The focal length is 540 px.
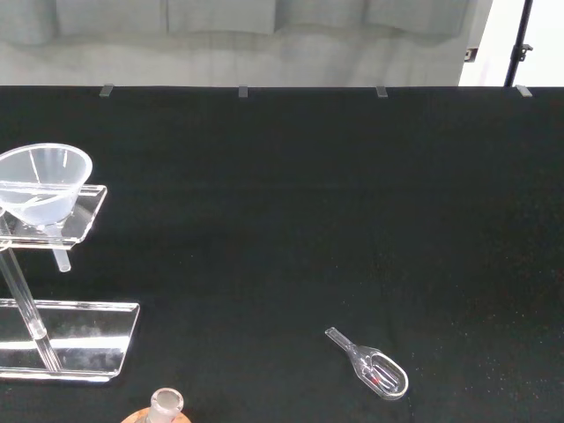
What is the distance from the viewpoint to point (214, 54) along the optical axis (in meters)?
1.35

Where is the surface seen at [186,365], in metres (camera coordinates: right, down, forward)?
(-0.104, 0.162, 0.573)

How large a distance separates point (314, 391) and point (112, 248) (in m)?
0.33

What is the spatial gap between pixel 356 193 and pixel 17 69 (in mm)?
992

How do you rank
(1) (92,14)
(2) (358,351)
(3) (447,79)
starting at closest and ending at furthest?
(2) (358,351) < (1) (92,14) < (3) (447,79)

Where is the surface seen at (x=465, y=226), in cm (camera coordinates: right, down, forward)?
(25.4, 2.0, 75.7)

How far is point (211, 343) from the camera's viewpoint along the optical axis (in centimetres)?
59.5

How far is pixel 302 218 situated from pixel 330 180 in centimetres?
10.3

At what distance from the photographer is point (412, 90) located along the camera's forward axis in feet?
3.52

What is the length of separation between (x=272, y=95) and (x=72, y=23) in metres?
0.57

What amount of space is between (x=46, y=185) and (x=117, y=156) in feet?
1.30

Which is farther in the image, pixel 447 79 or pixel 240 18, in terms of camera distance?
pixel 447 79

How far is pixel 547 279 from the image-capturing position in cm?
68.2

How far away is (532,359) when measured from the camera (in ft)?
1.94

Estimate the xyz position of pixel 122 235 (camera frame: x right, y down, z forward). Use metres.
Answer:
(-0.217, 0.031, 0.727)

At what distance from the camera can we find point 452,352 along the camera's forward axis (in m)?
0.59

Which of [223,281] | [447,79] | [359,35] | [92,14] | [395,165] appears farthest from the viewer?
[447,79]

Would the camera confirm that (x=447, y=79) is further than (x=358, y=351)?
Yes

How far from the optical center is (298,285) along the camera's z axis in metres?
0.66

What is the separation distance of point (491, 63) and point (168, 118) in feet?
3.21

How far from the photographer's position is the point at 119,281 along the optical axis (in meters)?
0.66

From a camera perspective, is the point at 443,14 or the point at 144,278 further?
the point at 443,14

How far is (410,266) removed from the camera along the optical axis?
69.5cm
